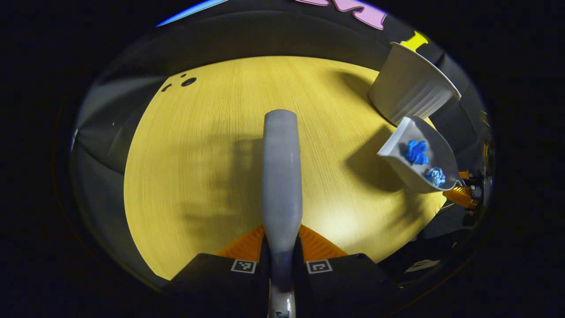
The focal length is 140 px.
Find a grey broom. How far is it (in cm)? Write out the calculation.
Location: (281, 176)
Endpoints: (261, 213), (302, 213)
Span in the image = 302 - 261 = 41 px
Physical span ≈ 3.1 cm
Distance from the camera = focal length × physical span / span in the image = 140 × 3.1 / 41 = 10.6 cm
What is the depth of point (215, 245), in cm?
15.0
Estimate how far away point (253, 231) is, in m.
0.116
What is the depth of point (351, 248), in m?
0.157
